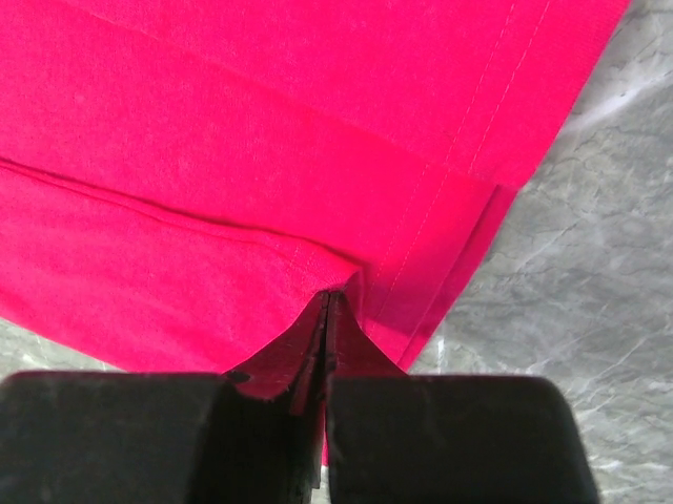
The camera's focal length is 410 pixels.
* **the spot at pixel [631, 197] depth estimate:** 4 inches
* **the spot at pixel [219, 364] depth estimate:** 7 inches
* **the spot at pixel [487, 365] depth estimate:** 6 inches
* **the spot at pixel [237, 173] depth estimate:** 5 inches
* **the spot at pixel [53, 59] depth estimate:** 5 inches
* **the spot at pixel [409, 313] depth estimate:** 6 inches
